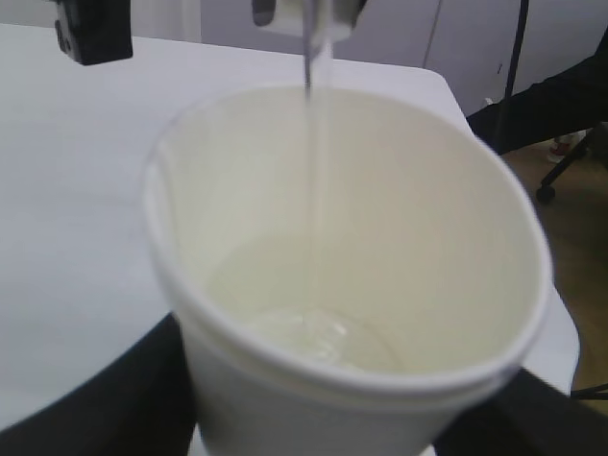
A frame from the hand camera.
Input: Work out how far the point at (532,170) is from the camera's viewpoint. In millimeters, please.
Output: Maybe 1909mm.
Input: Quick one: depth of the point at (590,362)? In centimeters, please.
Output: Close to 118.3cm.
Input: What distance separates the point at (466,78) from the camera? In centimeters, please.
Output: 171.7cm, roughly.
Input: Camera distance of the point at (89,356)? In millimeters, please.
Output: The depth is 222mm.
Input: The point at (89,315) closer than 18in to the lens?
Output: yes
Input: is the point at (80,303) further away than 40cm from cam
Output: no
